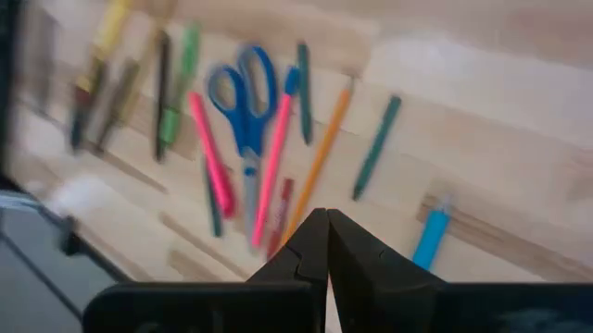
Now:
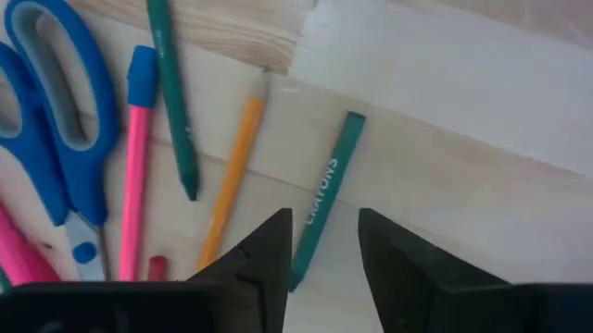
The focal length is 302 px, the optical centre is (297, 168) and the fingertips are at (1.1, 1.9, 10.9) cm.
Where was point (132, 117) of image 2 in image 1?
[283, 101]
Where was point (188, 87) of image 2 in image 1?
[311, 87]
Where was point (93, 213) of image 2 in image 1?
[257, 149]
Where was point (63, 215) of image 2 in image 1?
[243, 151]
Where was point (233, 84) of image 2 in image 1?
[334, 84]
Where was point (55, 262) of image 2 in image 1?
[232, 177]
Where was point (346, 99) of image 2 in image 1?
[391, 90]
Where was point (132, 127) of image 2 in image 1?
[282, 105]
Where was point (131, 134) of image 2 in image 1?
[282, 110]
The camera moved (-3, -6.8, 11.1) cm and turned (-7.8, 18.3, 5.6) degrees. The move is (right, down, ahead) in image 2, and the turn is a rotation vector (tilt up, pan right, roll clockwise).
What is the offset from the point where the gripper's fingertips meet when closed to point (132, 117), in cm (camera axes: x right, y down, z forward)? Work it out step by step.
In image 1: (283, 101)
Lens distortion: small
Without the rotation = (283, 101) rotated by (7.8, -18.3, -5.6) degrees = (169, 56)
Disparity in y = 56 - 117 = -61 px
Pixels from centre = 56 - 168 = -112 px
Depth = (focal length * move down - pixels from centre * move ahead) / disparity = (302 * (-6.8) - (-112) * 11.1) / (-61) = (-2053.6 - (-1243.2)) / (-61) = -810.4 / (-61) = 13.3 cm
Right of the camera = (x - centre x) * depth / focal length = (132 - 297) * 13.3 / 302 = -7.3 cm
Down from the camera = (y - centre y) * depth / focal length = (117 - 168) * 13.3 / 302 = -2.2 cm
From the fingertips = (right, down, depth) - fingertips = (-7.3, -2.2, 13.3) - (1.1, 1.9, 10.9) = (-8.4, -4.1, 2.4) cm
Is that point where the fingertips would close? no
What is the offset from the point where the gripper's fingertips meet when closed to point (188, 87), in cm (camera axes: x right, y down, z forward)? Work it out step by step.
In image 1: (311, 87)
Lens distortion: small
Without the rotation = (311, 87) rotated by (7.8, -18.3, -5.6) degrees = (200, 40)
Disparity in y = 40 - 87 = -47 px
Pixels from centre = 40 - 168 = -128 px
Depth = (focal length * move down - pixels from centre * move ahead) / disparity = (302 * (-6.8) - (-128) * 11.1) / (-47) = (-2053.6 - (-1420.8)) / (-47) = -632.8 / (-47) = 13.5 cm
Right of the camera = (x - centre x) * depth / focal length = (188 - 297) * 13.5 / 302 = -4.9 cm
Down from the camera = (y - centre y) * depth / focal length = (87 - 168) * 13.5 / 302 = -3.6 cm
From the fingertips = (right, down, depth) - fingertips = (-4.9, -3.6, 13.5) - (1.1, 1.9, 10.9) = (-6.0, -5.5, 2.6) cm
Is that point where the fingertips would close? no
